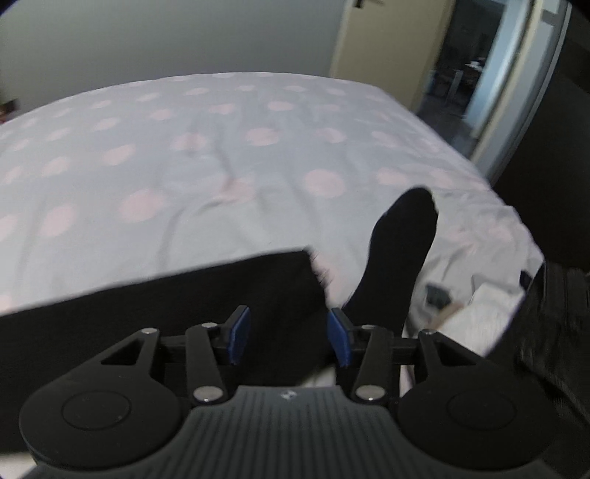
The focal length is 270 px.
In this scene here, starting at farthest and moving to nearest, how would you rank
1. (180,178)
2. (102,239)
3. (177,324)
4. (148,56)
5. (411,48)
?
(411,48)
(148,56)
(180,178)
(102,239)
(177,324)

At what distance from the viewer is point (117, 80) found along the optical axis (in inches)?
45.65

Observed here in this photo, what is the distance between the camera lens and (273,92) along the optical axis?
690 mm

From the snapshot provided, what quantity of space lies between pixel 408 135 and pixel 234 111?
45.2 centimetres

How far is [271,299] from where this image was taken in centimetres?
28.6

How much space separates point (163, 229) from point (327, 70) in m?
1.622

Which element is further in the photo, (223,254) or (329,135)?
(329,135)

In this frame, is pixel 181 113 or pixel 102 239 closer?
pixel 102 239

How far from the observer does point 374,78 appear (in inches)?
58.95

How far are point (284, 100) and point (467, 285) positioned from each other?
2.000 ft

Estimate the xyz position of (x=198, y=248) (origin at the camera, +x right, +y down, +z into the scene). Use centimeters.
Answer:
(-11.1, -0.1, 32.3)

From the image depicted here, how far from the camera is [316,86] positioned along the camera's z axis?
30.70 inches

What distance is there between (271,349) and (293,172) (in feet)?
0.966

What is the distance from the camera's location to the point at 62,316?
22.0cm

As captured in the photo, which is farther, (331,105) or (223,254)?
(331,105)

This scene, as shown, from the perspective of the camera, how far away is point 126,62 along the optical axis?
1.103 meters

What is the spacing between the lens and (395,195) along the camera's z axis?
1.485ft

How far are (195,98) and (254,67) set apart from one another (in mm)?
1024

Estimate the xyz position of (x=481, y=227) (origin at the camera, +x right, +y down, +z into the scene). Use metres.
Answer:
(0.376, -0.041, 0.446)

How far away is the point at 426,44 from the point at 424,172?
5.241 ft

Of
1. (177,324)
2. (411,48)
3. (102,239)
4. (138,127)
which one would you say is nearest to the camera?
(177,324)

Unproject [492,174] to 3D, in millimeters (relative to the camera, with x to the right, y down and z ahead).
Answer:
(1199, -440, 1264)

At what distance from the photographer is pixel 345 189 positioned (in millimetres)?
439
